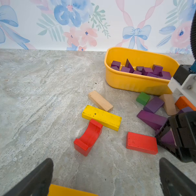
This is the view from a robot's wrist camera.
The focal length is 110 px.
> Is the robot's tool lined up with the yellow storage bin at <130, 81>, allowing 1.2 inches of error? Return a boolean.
False
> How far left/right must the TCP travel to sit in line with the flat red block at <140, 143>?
Should be 6.9 centimetres to the right.
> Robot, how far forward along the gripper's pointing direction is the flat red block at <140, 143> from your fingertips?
9.7 centimetres or so.
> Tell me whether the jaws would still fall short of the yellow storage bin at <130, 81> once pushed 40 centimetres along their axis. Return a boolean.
False
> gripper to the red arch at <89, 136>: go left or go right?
Left, I think.
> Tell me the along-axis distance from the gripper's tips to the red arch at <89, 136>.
Around 10.4 centimetres to go.
